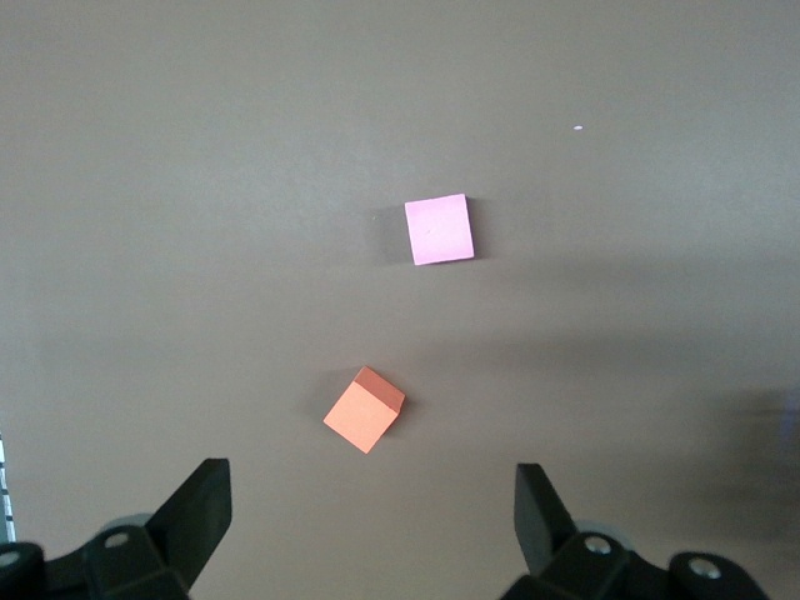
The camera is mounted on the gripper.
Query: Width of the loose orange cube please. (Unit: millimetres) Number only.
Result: 61
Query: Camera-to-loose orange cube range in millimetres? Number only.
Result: 517
